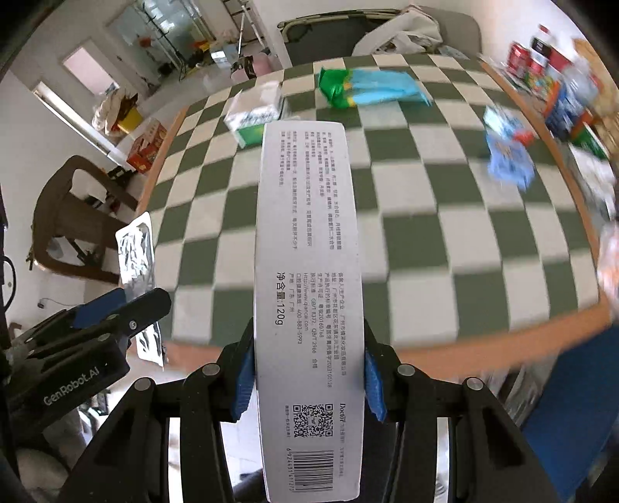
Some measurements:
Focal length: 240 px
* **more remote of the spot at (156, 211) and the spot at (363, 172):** the spot at (156, 211)
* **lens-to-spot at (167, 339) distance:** 11.5 inches
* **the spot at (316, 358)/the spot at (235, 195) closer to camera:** the spot at (316, 358)
